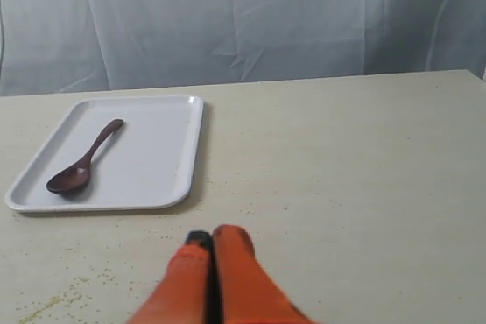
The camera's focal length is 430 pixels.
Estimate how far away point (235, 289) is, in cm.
8.6
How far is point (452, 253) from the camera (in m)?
0.354
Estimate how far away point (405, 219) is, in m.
0.393
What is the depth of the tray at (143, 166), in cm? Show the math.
Actual size ≈ 19.4 cm
Edges: (34, 156), (196, 151)
Apparent size = √((196 - 34)² + (156 - 151)²) = 162 px
Depth = focal length · actual size / apparent size = 430 · 19.4 / 162 = 51.5 cm
